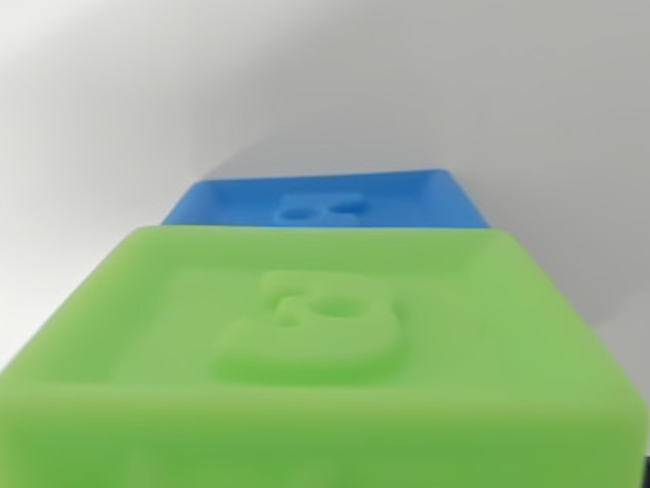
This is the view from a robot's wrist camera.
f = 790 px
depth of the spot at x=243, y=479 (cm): 6.4
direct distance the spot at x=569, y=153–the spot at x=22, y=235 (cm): 11.6
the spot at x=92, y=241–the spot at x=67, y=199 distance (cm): 1.0
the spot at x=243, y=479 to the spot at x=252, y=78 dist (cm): 11.0
